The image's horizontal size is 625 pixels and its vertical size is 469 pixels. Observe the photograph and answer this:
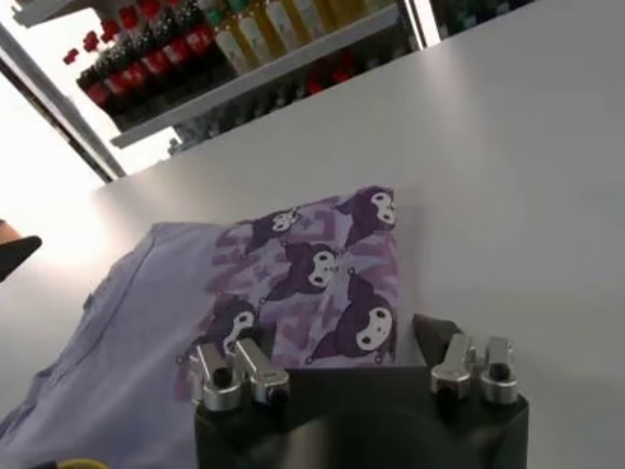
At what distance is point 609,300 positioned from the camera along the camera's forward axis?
0.614 feet

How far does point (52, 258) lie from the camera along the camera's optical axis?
577mm

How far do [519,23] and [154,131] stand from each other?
3.516 feet

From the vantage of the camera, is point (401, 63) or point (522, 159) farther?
point (401, 63)

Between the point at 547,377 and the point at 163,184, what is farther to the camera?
the point at 163,184

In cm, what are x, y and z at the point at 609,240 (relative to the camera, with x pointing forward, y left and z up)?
(20.8, -15.3, -0.3)

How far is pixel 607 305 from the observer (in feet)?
0.611

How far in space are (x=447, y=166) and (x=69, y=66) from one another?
1.226m

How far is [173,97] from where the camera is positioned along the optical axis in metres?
1.178

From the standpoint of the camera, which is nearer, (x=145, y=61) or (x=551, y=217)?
(x=551, y=217)

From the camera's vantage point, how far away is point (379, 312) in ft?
0.718

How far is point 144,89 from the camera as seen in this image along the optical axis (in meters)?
1.171

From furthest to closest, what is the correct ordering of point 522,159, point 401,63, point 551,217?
point 401,63
point 522,159
point 551,217

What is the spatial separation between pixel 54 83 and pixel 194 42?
48.13 inches

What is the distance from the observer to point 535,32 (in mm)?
391

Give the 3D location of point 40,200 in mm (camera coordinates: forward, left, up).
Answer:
(2448, 1525, 189)

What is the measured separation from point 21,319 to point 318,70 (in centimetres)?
95.8

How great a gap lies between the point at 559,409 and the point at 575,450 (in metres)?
0.016

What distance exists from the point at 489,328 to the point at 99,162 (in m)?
1.299

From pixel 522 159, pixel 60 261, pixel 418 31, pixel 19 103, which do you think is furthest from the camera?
pixel 19 103

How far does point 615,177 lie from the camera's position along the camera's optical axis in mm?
233

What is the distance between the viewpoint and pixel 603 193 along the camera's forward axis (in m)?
0.230

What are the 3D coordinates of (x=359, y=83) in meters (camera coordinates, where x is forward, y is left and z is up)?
(0.500, -0.056, 0.179)
